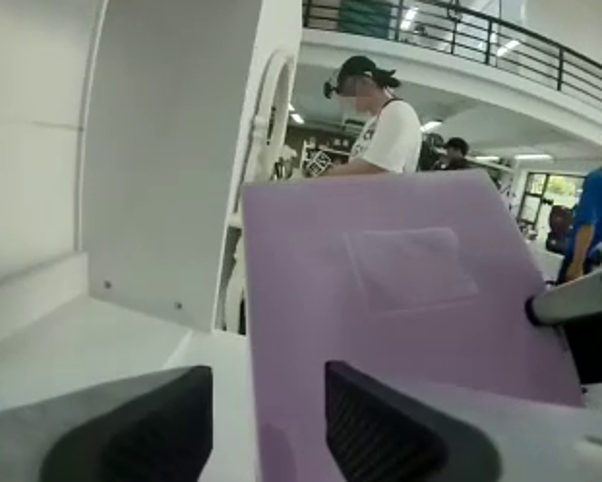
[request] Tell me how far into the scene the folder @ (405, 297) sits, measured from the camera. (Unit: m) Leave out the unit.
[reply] 0.164
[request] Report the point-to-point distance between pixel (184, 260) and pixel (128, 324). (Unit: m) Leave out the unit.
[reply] 0.126
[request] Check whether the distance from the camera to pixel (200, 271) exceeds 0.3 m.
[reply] yes
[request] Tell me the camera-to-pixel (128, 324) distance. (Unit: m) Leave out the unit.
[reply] 0.370
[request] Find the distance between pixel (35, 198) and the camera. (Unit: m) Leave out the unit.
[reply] 0.304
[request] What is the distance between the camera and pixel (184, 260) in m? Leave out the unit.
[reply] 0.395
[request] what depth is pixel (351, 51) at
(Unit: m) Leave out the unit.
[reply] 3.357
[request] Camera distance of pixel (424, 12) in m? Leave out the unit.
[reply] 3.295
